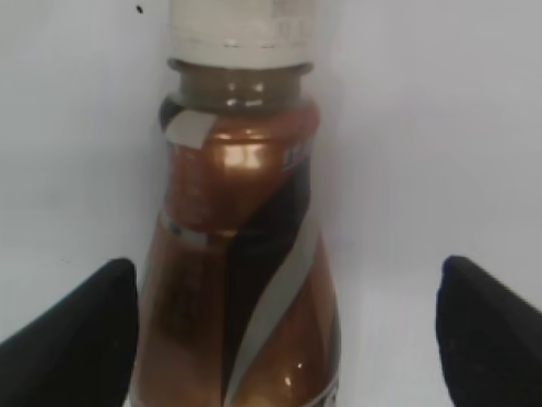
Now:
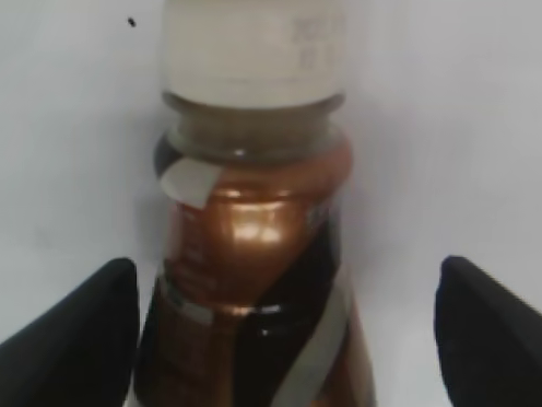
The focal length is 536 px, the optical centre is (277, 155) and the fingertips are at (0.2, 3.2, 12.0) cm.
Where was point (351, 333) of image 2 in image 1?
[317, 261]
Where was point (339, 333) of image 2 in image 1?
[308, 260]
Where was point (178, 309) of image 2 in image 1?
[178, 237]
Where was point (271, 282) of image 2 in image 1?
[254, 209]
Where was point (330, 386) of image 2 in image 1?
[300, 301]
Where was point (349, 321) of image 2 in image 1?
[316, 254]
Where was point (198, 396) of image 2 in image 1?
[195, 308]
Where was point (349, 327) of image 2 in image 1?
[316, 259]
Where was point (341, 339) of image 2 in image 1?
[310, 266]
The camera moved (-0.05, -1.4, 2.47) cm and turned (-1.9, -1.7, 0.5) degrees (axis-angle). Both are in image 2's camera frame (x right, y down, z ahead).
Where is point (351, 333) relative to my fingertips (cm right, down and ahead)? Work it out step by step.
Same point in image 1: (317, 261)
Lens distortion: small
Without the rotation = (317, 261) rotated by (1.9, 1.7, -0.5) degrees = (334, 242)
Disparity in y = 242 - 333 = -91 px
Pixels from centre = 242 - 155 = 87 px
Depth = (focal length * move down - pixels from centre * move ahead) / disparity = (536 * (-1.4) - 87 * 2.47) / (-91) = (-750.4 - 214.89) / (-91) = -965.29 / (-91) = 10.6 cm
Right of the camera = (x - centre x) * depth / focal length = (351 - 277) * 10.6 / 536 = 1.5 cm
Down from the camera = (y - centre y) * depth / focal length = (333 - 155) * 10.6 / 536 = 3.5 cm
Offset = (right, down, depth) - fingertips = (1.5, 3.5, 10.6) - (0.2, 3.2, 12.0) = (1.3, 0.3, -1.4) cm
Would closing now pinch that exact spot? yes
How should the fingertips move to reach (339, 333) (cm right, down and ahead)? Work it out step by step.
Same point in image 1: (308, 260)
Lens distortion: small
Without the rotation = (308, 260) rotated by (1.9, 1.7, -0.5) degrees = (325, 242)
Disparity in y = 242 - 333 = -91 px
Pixels from centre = 242 - 155 = 87 px
Depth = (focal length * move down - pixels from centre * move ahead) / disparity = (536 * (-1.4) - 87 * 2.47) / (-91) = (-750.4 - 214.89) / (-91) = -965.29 / (-91) = 10.6 cm
Right of the camera = (x - centre x) * depth / focal length = (339 - 277) * 10.6 / 536 = 1.2 cm
Down from the camera = (y - centre y) * depth / focal length = (333 - 155) * 10.6 / 536 = 3.5 cm
Offset = (right, down, depth) - fingertips = (1.2, 3.5, 10.6) - (0.2, 3.2, 12.0) = (1.0, 0.3, -1.4) cm
Would closing now pinch that exact spot? yes
